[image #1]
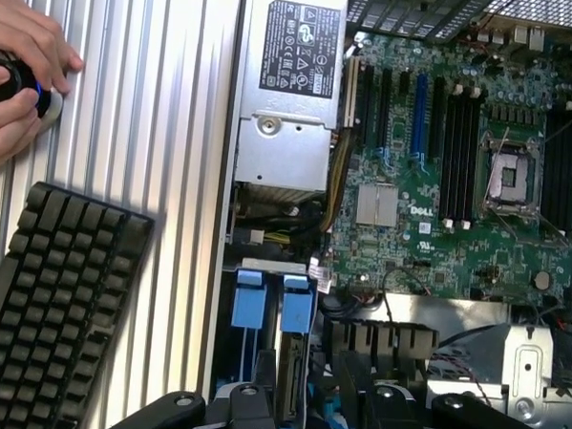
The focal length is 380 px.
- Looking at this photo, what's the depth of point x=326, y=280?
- Roughly 33.4 centimeters.
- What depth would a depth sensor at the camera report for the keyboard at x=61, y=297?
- Roughly 35.4 centimeters.
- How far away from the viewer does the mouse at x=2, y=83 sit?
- Roughly 33.1 centimeters.
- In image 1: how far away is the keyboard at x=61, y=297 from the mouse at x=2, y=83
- Roughly 20.3 centimeters.
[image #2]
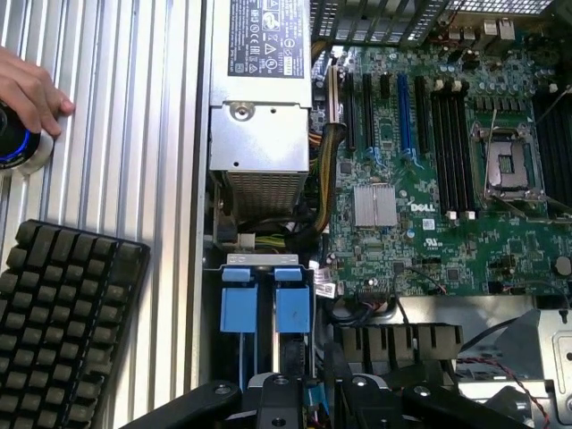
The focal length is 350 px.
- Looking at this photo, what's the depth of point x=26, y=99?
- Roughly 34.4 centimeters.
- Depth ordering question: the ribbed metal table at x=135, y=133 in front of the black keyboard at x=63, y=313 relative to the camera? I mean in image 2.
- No.
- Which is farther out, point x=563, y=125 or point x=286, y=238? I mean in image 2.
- Point x=563, y=125.
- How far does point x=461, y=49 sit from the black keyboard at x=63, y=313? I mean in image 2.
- Roughly 50.2 centimeters.
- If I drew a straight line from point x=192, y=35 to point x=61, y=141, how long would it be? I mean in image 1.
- Roughly 18.4 centimeters.
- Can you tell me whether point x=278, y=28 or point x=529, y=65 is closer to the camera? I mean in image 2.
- Point x=278, y=28.
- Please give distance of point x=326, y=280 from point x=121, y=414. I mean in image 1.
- Roughly 26.8 centimeters.
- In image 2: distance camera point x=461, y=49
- Roughly 40.3 centimeters.
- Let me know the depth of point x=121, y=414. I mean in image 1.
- Roughly 39.2 centimeters.
